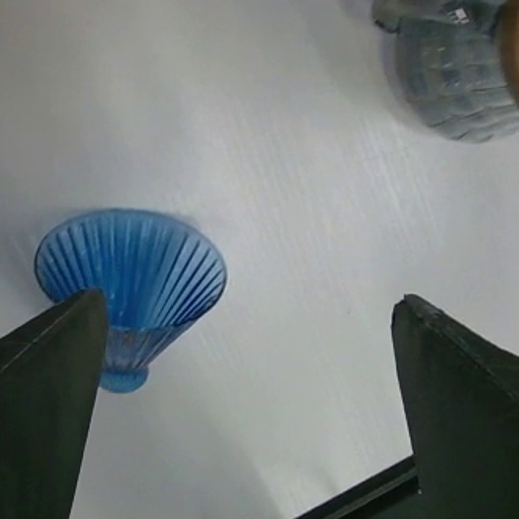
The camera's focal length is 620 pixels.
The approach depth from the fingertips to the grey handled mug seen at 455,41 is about eighteen centimetres.
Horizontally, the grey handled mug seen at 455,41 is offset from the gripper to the right.
